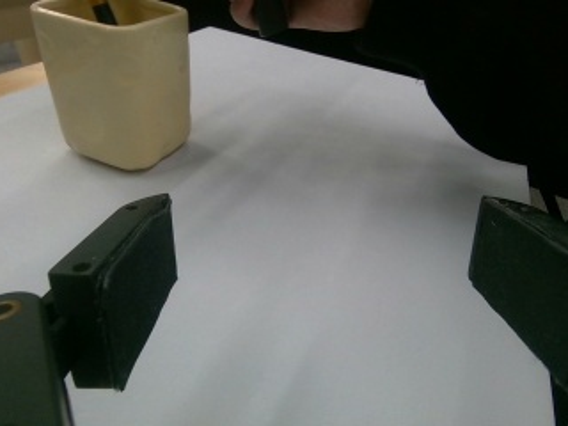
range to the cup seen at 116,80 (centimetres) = 25.4
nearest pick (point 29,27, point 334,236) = point 334,236
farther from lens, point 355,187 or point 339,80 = point 339,80
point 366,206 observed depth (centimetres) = 31.0
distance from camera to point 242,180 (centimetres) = 31.9
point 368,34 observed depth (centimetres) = 30.2
